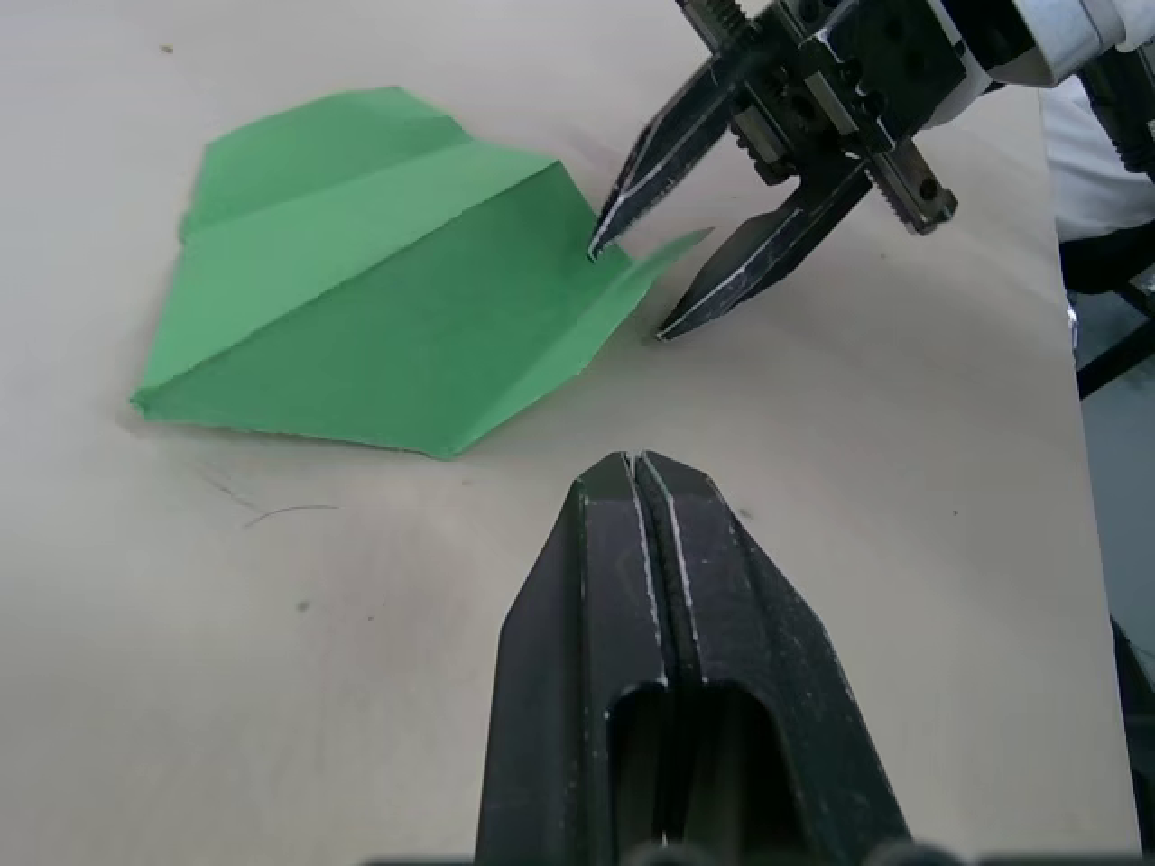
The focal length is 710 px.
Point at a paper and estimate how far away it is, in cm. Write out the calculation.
Pixel: (387, 284)
Endpoints: (182, 227), (600, 346)
Apparent size = √((600 - 182)² + (346 - 227)²) = 435 px
Physical size ≈ 11.7 cm
Distance = focal length × physical size / apparent size = 710 × 11.7 / 435 = 19.1 cm
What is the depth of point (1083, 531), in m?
0.228
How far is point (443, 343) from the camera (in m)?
0.184
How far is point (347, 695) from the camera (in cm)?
13.7
